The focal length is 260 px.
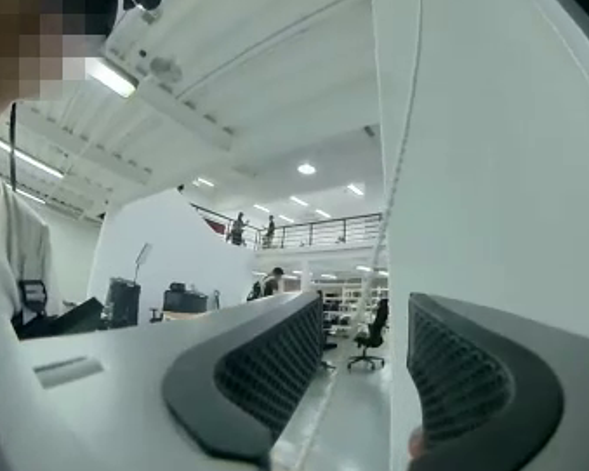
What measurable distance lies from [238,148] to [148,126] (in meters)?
0.98

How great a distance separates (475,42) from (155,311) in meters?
5.29

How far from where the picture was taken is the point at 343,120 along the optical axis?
1681mm

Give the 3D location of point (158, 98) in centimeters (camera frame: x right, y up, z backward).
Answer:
(-110.0, 98.3, -183.1)

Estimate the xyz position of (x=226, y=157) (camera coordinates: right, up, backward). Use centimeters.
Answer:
(-64.9, 70.0, -241.2)

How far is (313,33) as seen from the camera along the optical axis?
124.0cm

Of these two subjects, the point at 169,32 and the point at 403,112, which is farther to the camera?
the point at 169,32

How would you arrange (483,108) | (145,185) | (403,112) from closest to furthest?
(483,108), (403,112), (145,185)

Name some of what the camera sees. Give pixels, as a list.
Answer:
- chain (398, 164)

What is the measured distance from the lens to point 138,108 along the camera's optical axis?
2107 mm

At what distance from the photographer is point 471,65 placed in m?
0.18

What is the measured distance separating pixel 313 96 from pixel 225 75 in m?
0.66

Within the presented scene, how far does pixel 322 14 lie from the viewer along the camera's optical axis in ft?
3.62

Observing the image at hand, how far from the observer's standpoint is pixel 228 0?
3.596ft

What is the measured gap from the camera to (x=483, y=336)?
0.219 ft

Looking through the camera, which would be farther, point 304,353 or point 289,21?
point 289,21

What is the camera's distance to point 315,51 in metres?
1.36

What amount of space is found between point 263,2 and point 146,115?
5.326ft
